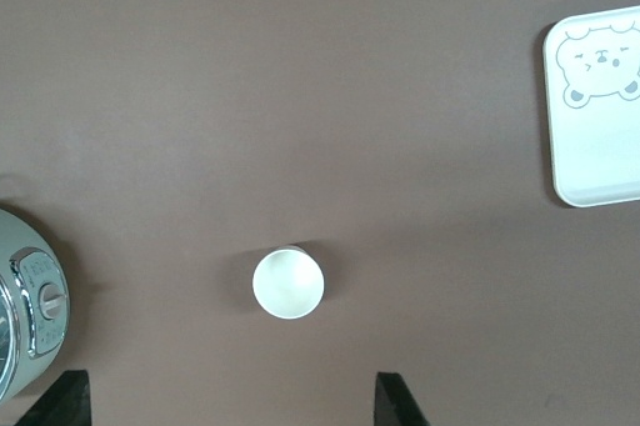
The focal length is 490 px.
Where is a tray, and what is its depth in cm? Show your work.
Pixel: (601, 56)
Edge pixels: (601, 13), (601, 204)
Size in pixels = 204 - 13 = 191 px
Real size ~ 22.2 cm
Distance from the camera = focal length * real size / size in pixels = 490 * 22.2 / 191 = 57.0 cm
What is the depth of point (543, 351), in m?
0.605
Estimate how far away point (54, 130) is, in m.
0.602
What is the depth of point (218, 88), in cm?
58.7
